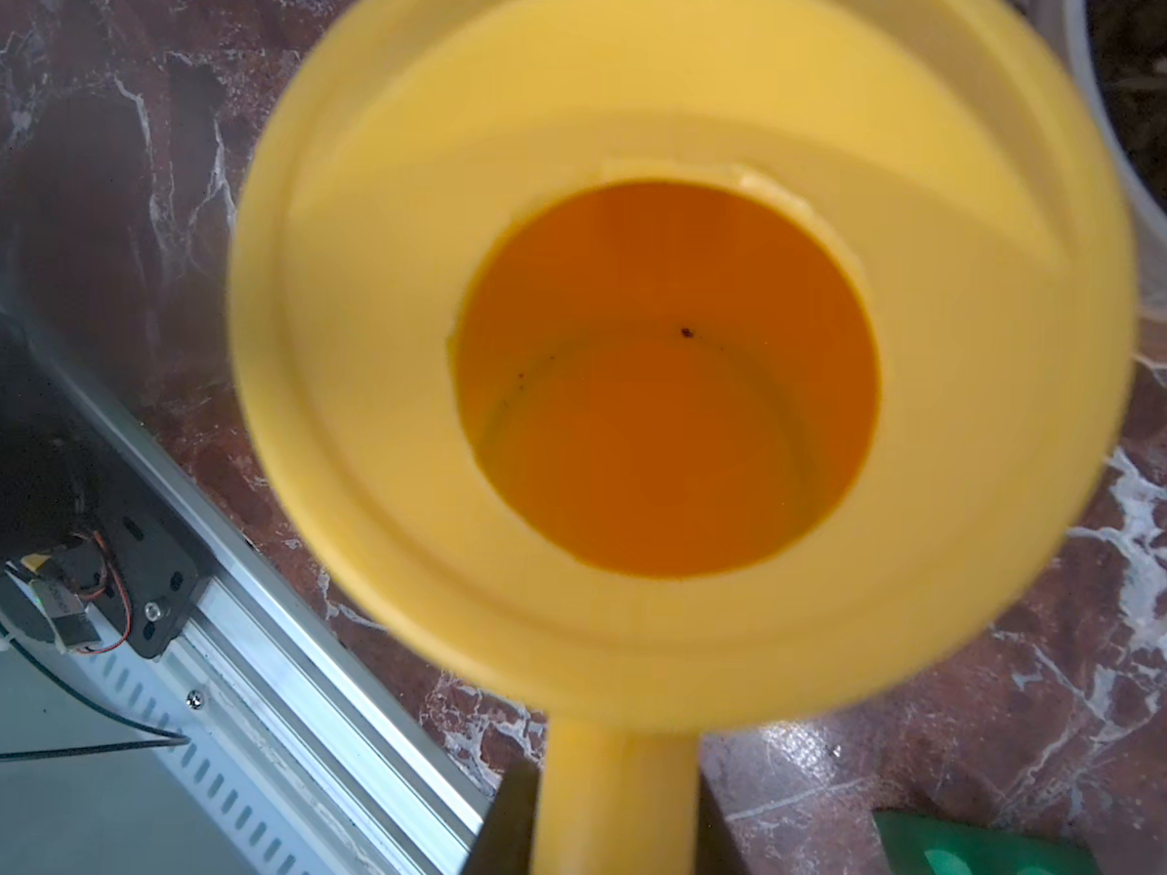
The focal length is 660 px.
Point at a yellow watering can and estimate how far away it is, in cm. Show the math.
Pixel: (617, 167)
Opposite edges: (298, 75), (948, 652)
Size in the image = sqrt((948 - 298)**2 + (652 - 75)**2) = 869 px
Actual size ~ 8.5 cm
Distance = focal length * actual size / size in the image = 660 * 8.5 / 869 = 6.5 cm
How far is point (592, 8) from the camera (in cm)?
6.9
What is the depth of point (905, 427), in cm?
6.1
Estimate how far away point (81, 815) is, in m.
0.393
